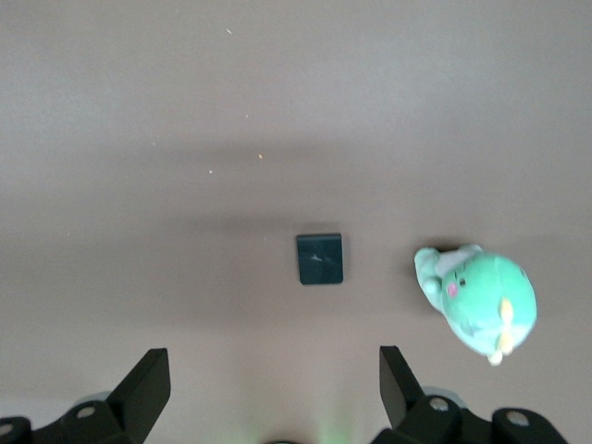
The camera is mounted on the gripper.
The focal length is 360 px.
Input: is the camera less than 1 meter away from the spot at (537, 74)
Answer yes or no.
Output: Yes
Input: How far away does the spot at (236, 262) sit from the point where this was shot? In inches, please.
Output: 23.8 inches
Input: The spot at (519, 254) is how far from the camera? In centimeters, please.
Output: 55.6 centimeters
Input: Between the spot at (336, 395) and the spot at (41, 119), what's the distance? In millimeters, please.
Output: 688 millimeters
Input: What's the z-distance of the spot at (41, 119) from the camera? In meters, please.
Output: 0.560 meters
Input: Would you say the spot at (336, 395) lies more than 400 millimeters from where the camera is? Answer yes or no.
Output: Yes
